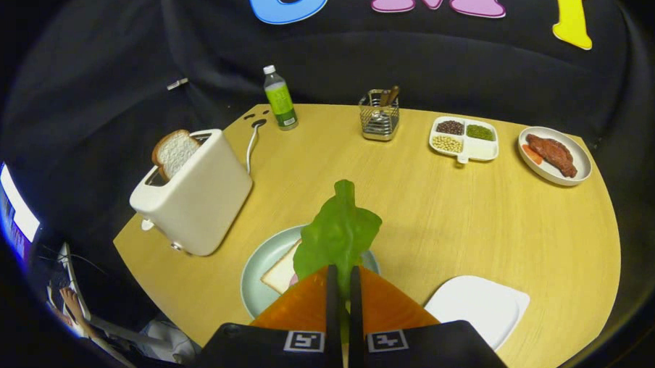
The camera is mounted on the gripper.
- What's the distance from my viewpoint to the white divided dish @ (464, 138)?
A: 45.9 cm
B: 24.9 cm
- A
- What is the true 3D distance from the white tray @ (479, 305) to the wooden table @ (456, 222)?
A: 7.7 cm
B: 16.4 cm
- B
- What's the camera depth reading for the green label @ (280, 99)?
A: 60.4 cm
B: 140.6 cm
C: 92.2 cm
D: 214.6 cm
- A
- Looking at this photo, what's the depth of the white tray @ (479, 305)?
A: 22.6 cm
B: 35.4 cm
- A
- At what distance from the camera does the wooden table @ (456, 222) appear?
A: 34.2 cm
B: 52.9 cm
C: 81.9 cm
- A
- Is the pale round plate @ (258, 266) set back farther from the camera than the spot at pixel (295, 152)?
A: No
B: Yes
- A
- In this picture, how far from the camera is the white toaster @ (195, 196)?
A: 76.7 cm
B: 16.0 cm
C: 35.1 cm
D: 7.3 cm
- C
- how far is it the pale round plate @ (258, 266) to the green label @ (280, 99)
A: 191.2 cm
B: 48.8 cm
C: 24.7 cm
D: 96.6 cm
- B
